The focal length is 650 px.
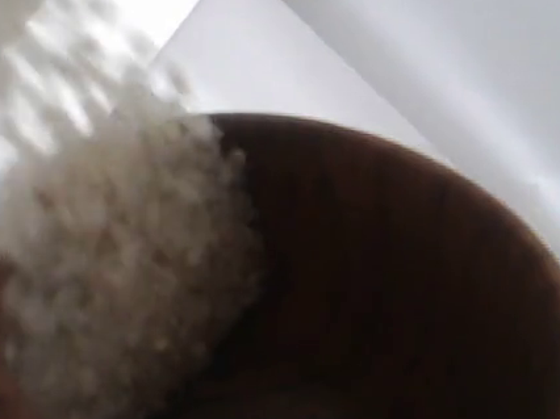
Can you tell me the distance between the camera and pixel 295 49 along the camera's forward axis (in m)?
0.34

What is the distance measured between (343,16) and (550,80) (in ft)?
0.37

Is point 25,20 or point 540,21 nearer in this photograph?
point 25,20

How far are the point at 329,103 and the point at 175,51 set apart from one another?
0.286 ft

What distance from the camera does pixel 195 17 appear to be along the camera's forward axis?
0.34 metres

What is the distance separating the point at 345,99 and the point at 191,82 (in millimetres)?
83

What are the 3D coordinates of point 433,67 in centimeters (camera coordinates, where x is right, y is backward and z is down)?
(8.1, -35.2, -7.6)

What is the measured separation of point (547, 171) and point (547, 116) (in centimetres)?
2.9

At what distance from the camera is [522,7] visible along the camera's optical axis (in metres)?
0.35

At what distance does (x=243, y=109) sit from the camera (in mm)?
346

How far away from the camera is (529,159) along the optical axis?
345mm

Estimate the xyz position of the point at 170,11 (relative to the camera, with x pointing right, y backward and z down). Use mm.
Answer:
(-56, -326, -101)

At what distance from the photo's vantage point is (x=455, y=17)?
0.35 metres

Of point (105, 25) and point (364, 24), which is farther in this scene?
point (364, 24)

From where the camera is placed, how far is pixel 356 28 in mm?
358

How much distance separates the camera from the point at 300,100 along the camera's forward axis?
343 millimetres

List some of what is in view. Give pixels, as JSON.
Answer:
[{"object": "cup", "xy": [405, 309]}, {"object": "falling rice", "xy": [78, 70]}]

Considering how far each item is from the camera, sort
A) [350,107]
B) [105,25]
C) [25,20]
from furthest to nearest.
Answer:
[350,107] → [105,25] → [25,20]
